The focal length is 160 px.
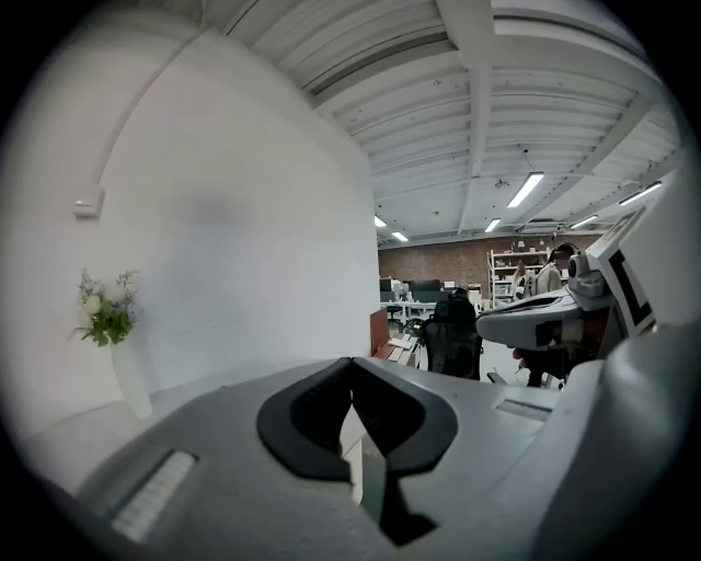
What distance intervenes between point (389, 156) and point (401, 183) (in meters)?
0.706

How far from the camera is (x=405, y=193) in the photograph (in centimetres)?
259.6

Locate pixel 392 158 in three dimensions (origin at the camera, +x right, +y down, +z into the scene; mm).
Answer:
(558, -1546, 1805)

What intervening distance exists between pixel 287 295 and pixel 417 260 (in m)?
4.492

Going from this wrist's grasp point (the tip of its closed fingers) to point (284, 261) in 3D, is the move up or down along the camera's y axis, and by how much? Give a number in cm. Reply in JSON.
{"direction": "up", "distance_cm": 13.6}

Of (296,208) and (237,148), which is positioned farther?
(296,208)

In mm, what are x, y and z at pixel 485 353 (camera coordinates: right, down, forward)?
(2231, 1228, 2098)

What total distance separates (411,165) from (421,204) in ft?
4.328

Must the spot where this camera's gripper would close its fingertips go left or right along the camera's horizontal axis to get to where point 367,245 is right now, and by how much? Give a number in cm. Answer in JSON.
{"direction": "right", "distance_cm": 16.6}

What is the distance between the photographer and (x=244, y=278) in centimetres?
59.2

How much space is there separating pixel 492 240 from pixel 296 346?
5782mm

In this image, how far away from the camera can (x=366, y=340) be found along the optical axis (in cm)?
143.1

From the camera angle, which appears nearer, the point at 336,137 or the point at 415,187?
the point at 336,137

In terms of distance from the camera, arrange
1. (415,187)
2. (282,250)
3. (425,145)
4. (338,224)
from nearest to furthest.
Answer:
1. (282,250)
2. (338,224)
3. (425,145)
4. (415,187)

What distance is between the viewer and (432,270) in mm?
4446

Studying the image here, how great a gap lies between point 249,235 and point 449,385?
0.750 m

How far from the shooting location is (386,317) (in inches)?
71.95

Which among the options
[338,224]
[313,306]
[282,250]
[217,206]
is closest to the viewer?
[217,206]

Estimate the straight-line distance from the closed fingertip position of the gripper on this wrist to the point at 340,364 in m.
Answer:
0.020

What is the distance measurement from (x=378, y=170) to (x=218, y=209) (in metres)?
2.186

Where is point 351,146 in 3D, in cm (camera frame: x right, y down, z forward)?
(1.8, -132.8, 139.1)

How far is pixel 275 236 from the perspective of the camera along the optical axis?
2.356ft

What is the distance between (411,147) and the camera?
159.0 centimetres

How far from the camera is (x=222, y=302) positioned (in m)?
0.512

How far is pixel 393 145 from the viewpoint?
157.6cm

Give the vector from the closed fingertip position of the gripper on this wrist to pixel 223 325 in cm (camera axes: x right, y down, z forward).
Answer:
(-46.7, 12.2, 39.7)
